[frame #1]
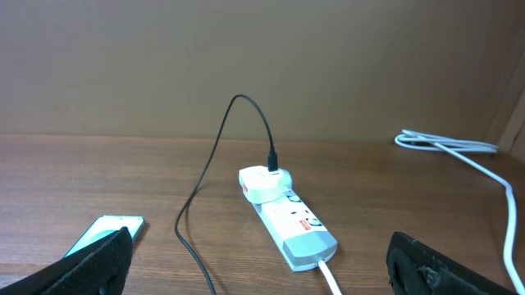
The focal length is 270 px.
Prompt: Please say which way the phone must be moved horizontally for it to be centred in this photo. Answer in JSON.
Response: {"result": "right"}

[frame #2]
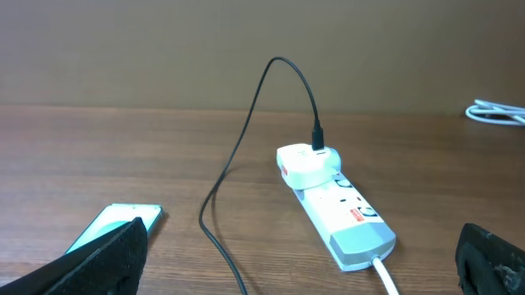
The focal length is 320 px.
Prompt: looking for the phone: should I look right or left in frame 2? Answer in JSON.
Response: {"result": "left"}

